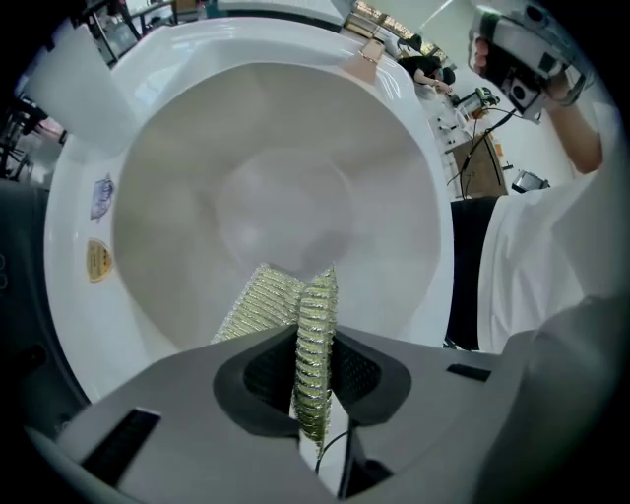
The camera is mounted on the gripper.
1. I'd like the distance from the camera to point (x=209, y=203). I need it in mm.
151 millimetres.
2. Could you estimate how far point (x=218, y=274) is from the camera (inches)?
6.5 inches.
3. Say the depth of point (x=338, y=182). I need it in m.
0.188 metres.
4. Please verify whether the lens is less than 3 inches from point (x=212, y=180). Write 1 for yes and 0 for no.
0
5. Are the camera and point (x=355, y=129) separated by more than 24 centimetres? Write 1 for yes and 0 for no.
0
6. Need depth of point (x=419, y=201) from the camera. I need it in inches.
7.0 inches.
